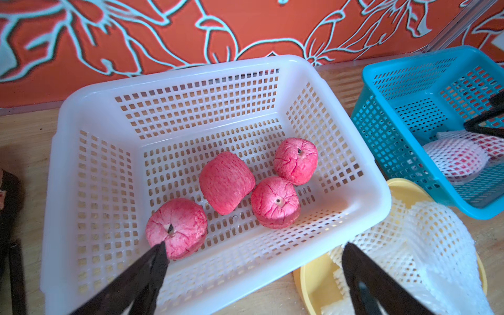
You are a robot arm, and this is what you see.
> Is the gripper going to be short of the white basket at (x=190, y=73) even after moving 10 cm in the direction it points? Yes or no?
Yes.
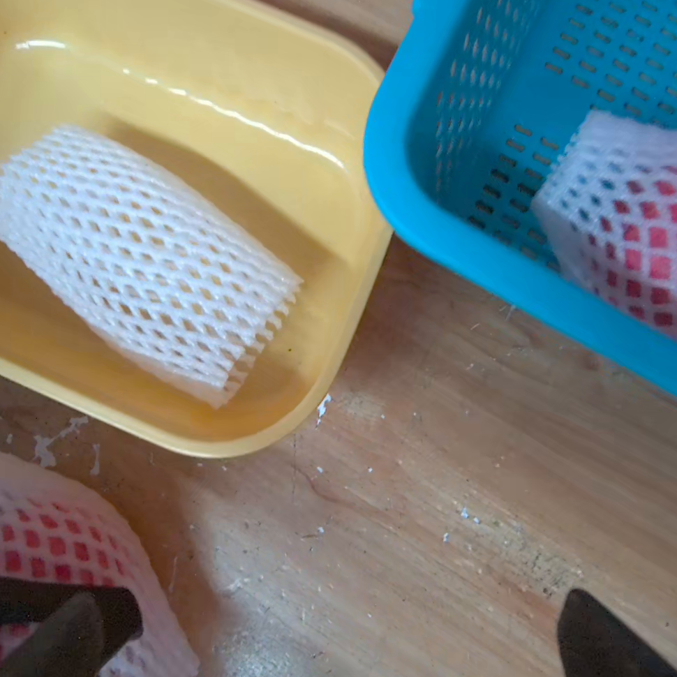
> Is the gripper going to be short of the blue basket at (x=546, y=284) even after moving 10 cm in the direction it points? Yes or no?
No.
